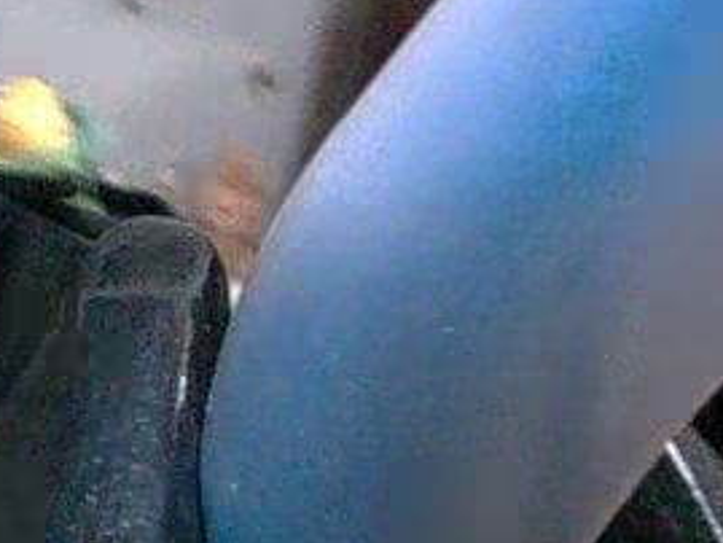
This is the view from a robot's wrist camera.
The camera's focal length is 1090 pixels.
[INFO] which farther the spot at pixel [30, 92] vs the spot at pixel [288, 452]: The spot at pixel [30, 92]
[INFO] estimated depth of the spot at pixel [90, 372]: 6.6 centimetres
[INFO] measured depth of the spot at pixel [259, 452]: 6.3 centimetres
